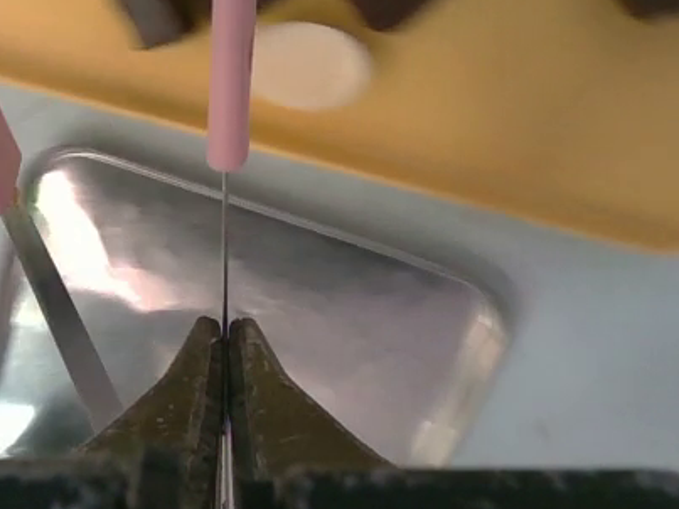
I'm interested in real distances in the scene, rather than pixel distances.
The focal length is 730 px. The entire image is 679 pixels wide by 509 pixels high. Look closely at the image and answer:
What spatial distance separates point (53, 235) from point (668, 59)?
0.22 metres

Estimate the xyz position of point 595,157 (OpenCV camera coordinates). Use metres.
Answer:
(0.088, -0.034, 0.268)

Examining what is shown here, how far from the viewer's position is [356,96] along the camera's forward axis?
251 mm

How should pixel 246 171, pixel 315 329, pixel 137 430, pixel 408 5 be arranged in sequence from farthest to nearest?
pixel 315 329
pixel 246 171
pixel 408 5
pixel 137 430

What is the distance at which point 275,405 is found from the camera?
0.315 ft

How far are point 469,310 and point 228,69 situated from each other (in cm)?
20.1

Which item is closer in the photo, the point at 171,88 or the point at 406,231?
the point at 171,88

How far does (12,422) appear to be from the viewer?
0.929 ft

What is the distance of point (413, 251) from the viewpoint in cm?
27.6

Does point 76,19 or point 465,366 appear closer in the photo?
point 76,19

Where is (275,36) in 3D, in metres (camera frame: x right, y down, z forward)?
(-0.021, -0.069, 0.227)

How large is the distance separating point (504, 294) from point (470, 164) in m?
0.05

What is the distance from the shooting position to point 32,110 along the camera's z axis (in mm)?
243

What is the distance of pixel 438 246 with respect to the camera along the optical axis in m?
0.28

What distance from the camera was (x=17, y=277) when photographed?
0.860 ft

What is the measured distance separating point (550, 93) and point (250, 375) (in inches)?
7.39

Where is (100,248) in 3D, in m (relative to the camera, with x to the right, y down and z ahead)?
(-0.089, -0.002, 0.261)

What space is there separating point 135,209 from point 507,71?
0.14 m

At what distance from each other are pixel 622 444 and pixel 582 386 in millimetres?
33

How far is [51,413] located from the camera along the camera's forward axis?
0.929ft

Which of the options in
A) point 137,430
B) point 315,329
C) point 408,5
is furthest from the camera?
point 315,329

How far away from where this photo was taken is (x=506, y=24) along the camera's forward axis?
0.814 feet

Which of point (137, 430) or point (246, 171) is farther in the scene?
point (246, 171)
